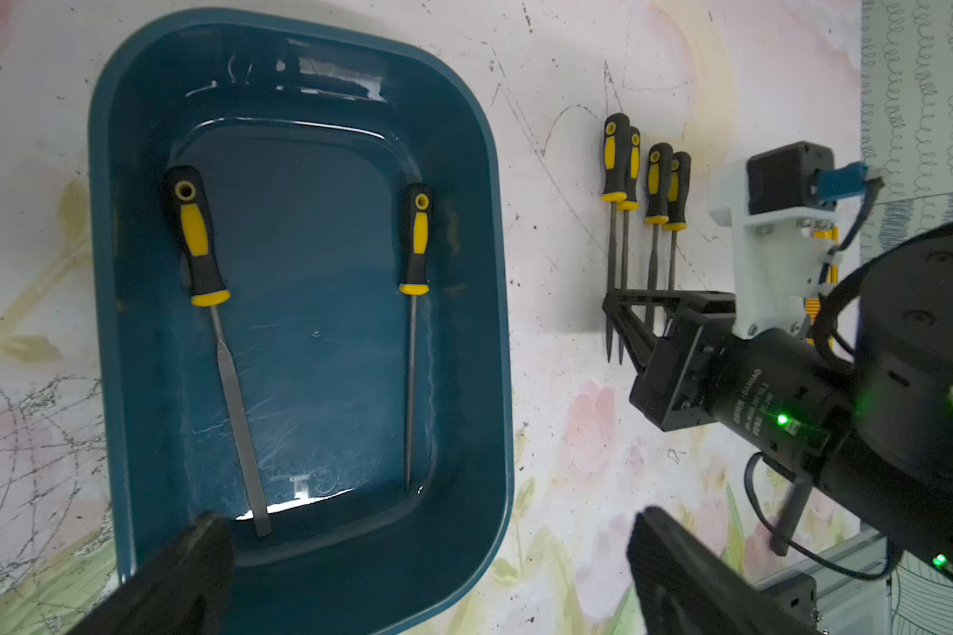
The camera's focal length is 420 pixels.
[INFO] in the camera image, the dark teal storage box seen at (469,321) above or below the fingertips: above
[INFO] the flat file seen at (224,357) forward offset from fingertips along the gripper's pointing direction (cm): 11.4
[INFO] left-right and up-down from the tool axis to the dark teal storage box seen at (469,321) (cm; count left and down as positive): (-2.2, +3.2)
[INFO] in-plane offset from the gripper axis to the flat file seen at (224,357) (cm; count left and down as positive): (+10.4, +3.4)
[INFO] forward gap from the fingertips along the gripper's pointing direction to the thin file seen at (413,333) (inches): 6.2
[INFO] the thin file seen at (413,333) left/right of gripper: left
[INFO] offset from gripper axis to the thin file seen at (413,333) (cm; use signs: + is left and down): (+1.1, +4.8)
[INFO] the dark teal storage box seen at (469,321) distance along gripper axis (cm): 14.4
